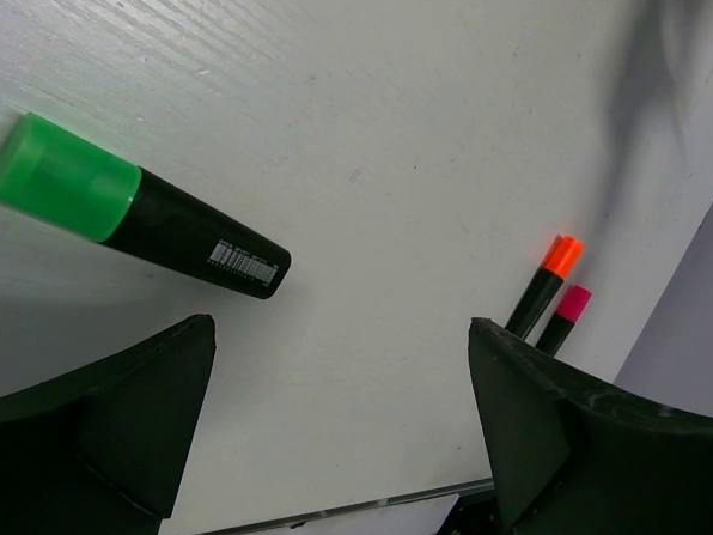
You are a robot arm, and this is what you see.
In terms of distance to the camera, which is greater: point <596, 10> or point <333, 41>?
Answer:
point <596, 10>
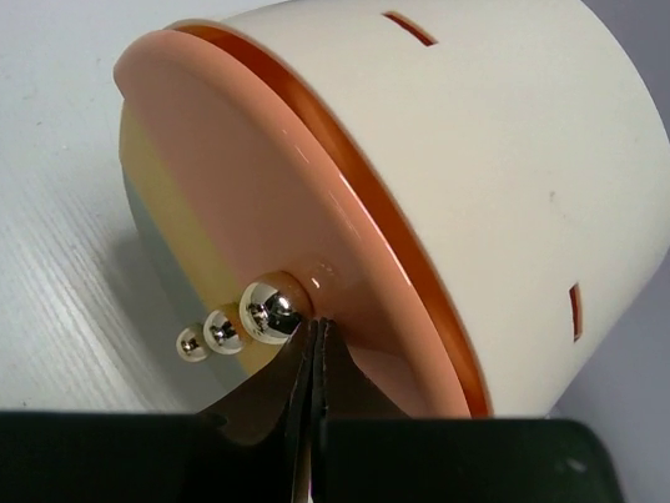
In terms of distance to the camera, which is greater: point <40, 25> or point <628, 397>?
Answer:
point <628, 397>
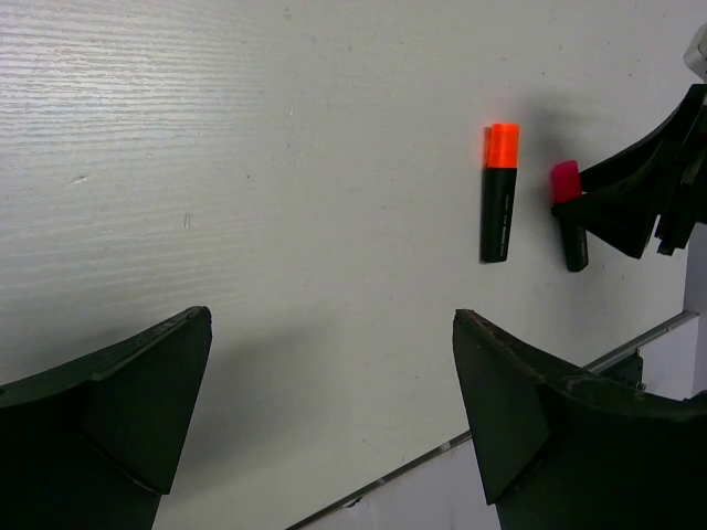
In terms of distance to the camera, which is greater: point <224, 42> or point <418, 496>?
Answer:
point <418, 496>
